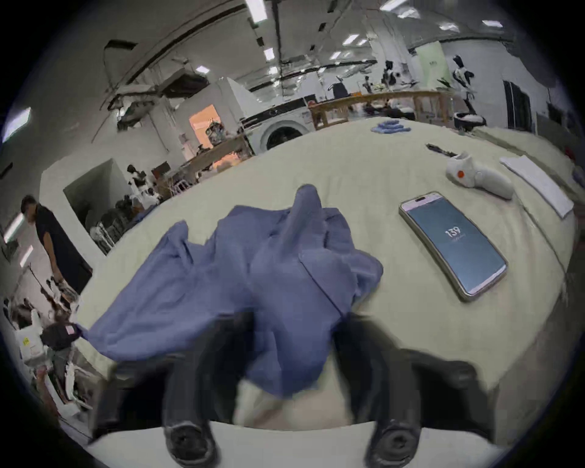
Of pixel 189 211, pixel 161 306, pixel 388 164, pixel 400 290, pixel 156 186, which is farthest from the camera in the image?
pixel 156 186

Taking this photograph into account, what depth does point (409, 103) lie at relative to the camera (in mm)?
2782

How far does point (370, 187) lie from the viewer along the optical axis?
0.27 metres

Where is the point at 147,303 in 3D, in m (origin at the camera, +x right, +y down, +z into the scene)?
(-0.278, 0.132, 0.238)

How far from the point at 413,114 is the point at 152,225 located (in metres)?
4.95

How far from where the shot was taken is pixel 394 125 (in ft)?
1.65

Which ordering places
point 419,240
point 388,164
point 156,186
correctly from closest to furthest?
point 419,240
point 388,164
point 156,186

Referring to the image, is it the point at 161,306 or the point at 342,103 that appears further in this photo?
the point at 342,103

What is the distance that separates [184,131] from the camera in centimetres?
498.5

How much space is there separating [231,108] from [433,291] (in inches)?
272.10

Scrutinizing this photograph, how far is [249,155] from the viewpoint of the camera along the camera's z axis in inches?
66.55

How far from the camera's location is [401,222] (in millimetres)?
191

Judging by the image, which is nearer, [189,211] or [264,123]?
[189,211]

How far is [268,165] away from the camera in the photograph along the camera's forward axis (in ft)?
2.05

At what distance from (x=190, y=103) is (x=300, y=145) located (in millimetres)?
6883

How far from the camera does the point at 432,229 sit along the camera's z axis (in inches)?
6.10

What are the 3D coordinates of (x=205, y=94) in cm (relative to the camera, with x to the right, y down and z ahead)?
(-312.3, -500.3, 433.7)

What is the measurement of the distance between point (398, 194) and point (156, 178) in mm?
6056

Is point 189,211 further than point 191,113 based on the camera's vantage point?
No

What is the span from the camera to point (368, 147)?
434mm

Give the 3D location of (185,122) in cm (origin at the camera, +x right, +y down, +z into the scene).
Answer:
(-402.7, -420.4, 480.7)

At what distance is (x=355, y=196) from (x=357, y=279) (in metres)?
0.20

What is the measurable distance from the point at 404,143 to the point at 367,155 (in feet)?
0.46
